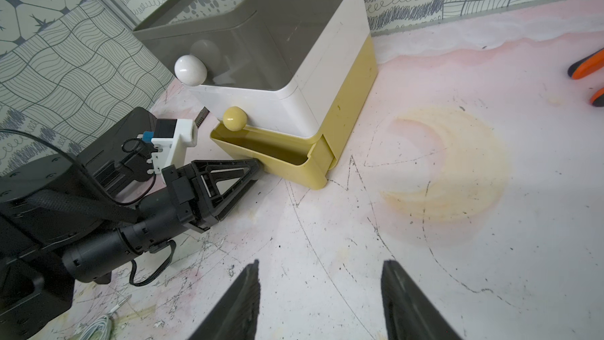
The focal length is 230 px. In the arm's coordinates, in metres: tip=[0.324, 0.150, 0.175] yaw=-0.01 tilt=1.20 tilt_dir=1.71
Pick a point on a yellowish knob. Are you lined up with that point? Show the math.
Yellowish knob: pixel (236, 119)
Going straight down, the gripper lands at: (381, 316)
Gap right in the picture ≈ -0.126 m
Gap up in the picture ≈ 0.174 m
Picture right, in the arm's axes = (cos(yaw), sin(yaw)) = (cos(-0.01), sin(-0.01)) = (1.000, -0.010)
Picture up, in the arm's axes = (-sin(yaw), cos(yaw)) = (0.010, 1.000)
Move = gap right × picture right + gap up × picture up = -0.126 × (1.000, -0.010) + 0.174 × (0.010, 1.000) = (-0.124, 0.175) m
New position = tip + move = (0.324, 0.150) + (-0.124, 0.175) = (0.200, 0.325) m
Length of the move = √((-0.124)² + 0.175²) = 0.214 m
Lined up (within 0.02 m)? 0.214 ≥ 0.02, so no
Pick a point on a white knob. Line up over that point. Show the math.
White knob: pixel (191, 71)
Going straight down, the gripper lands at: (381, 316)
Gap right in the picture ≈ -0.128 m
Gap up in the picture ≈ 0.170 m
Picture right, in the arm's axes = (cos(yaw), sin(yaw)) = (cos(-0.01), sin(-0.01)) = (1.000, -0.010)
Picture up, in the arm's axes = (-sin(yaw), cos(yaw)) = (0.010, 1.000)
Move = gap right × picture right + gap up × picture up = -0.128 × (1.000, -0.010) + 0.170 × (0.010, 1.000) = (-0.126, 0.171) m
New position = tip + move = (0.324, 0.150) + (-0.126, 0.171) = (0.198, 0.321) m
Length of the move = √((-0.126)² + 0.171²) = 0.212 m
Lined up before the move (within 0.02 m)? 0.212 ≥ 0.02, so no
